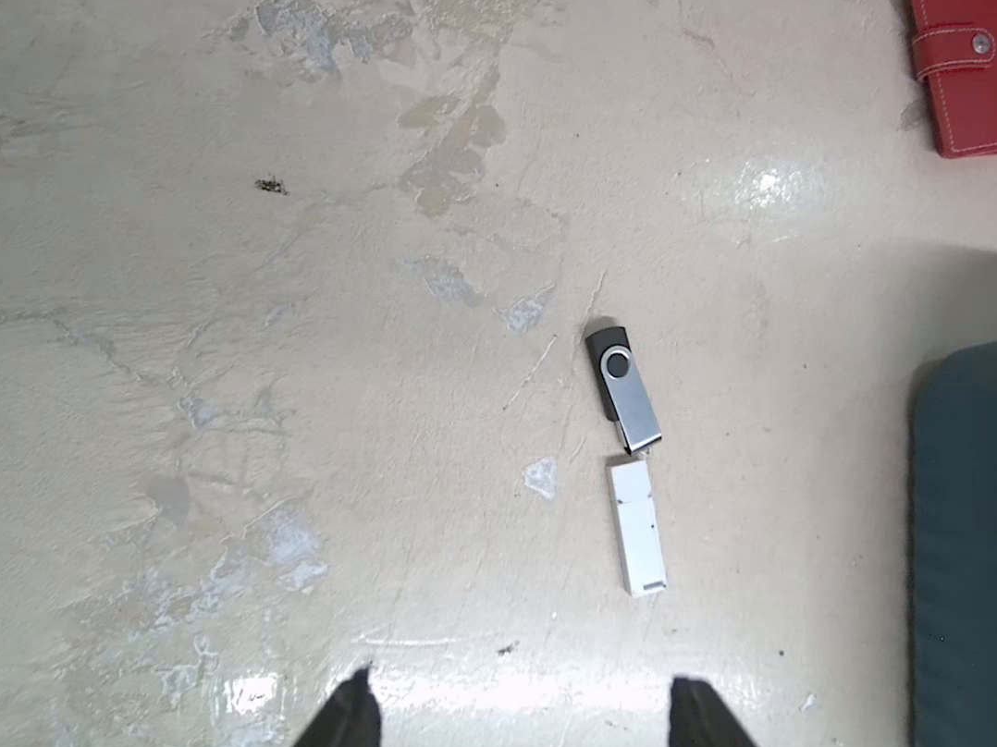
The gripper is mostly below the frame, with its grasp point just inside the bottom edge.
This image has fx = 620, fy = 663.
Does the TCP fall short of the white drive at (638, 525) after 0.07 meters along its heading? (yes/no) yes
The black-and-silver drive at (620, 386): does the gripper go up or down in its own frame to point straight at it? down
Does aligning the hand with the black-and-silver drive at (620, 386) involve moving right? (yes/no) yes
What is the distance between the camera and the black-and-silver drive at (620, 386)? 0.28 meters
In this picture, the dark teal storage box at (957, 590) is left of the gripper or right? right
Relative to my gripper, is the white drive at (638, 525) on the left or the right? right
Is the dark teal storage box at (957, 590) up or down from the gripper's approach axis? down
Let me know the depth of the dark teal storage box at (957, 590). 0.28 meters
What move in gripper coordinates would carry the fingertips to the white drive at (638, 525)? 0.04 meters to the right, 0.10 meters down and 0.16 meters forward
